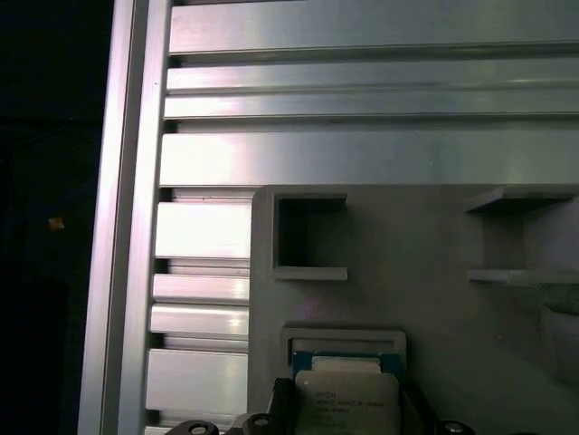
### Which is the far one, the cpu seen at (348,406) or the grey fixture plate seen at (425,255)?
It's the grey fixture plate.

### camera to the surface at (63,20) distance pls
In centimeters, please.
The depth is 112.5 cm.

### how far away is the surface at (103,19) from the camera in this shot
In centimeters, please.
The depth is 111.4 cm.

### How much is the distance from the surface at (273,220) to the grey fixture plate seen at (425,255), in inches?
3.2 in or so.

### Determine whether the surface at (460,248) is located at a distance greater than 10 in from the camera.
Nope

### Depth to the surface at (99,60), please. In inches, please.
Somewhere near 43.1 in.

